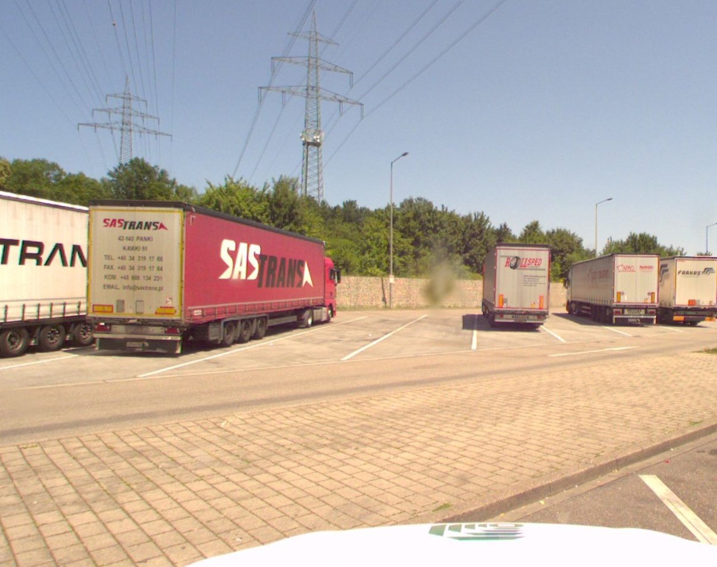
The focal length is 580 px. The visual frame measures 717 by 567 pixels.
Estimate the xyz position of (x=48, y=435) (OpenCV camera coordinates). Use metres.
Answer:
(-3.35, 1.69, 7.27)

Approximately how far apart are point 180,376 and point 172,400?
11.9 ft

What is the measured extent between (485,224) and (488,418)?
56118mm

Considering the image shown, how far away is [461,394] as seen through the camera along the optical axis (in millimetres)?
8393

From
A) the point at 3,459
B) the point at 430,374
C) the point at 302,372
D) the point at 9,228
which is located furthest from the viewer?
the point at 9,228

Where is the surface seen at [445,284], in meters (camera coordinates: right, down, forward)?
(8.35, 0.11, 53.02)

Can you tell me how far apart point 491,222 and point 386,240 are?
1588 cm

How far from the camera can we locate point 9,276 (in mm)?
16305

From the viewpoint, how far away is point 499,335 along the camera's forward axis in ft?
79.1

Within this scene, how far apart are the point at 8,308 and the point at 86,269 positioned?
2967mm

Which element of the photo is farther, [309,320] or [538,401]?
[309,320]

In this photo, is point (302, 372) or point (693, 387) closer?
point (693, 387)

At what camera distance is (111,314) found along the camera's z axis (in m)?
16.6

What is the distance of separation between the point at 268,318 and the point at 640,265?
19.9 m

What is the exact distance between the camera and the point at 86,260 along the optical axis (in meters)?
16.4

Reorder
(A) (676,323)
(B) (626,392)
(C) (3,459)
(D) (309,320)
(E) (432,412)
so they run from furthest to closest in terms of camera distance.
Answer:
(A) (676,323) → (D) (309,320) → (B) (626,392) → (E) (432,412) → (C) (3,459)

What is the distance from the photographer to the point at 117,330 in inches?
661

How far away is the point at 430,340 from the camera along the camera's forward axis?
2144 cm

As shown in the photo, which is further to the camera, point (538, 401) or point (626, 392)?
point (626, 392)

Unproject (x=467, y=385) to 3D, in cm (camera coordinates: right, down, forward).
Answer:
(183, 163, 929)

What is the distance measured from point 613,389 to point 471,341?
1265cm

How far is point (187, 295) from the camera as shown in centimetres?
1641

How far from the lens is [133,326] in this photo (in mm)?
17763
